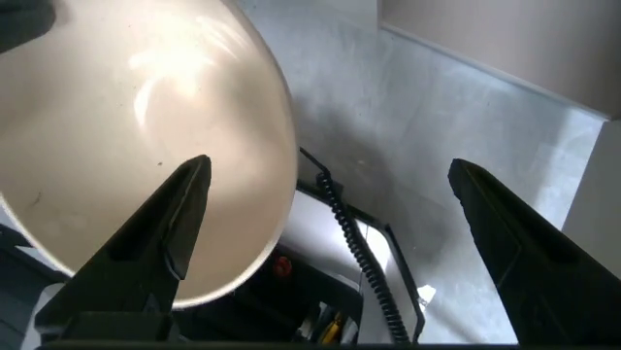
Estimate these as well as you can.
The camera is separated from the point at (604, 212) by 16.1 in.
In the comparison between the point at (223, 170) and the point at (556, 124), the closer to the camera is the point at (223, 170).
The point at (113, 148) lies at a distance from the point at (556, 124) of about 28.4 in.
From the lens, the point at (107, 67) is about 6.3 in away.
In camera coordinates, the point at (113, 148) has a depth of 6.7 in.
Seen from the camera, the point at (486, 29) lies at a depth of 19.2 in.
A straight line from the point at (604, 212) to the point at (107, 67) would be 21.7 in long.
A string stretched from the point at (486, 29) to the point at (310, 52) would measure 13.4 in.
